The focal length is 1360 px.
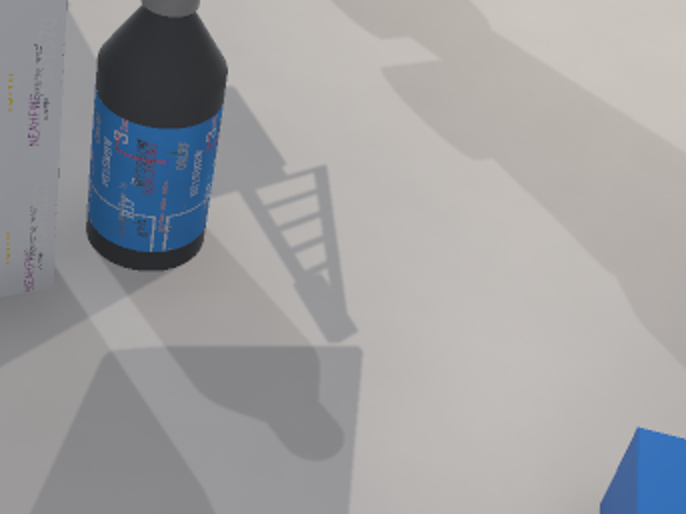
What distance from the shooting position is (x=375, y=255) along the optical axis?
2.660 ft

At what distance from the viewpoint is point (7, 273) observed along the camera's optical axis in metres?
0.72

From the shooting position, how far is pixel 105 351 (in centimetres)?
71.7

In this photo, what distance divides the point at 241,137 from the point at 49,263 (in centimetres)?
18.8

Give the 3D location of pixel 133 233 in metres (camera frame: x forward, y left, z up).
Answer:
(0.747, 0.115, 0.013)

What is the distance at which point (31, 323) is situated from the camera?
2.370 feet

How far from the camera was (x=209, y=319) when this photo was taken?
29.43 inches

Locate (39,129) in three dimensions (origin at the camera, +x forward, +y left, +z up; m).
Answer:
(0.665, 0.148, 0.063)

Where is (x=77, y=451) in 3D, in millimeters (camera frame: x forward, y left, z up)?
(666, 130, -95)

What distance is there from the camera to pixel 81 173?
0.82 m

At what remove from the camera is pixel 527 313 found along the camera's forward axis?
31.36 inches

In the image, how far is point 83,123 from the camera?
85.5cm

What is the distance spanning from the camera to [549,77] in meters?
0.99
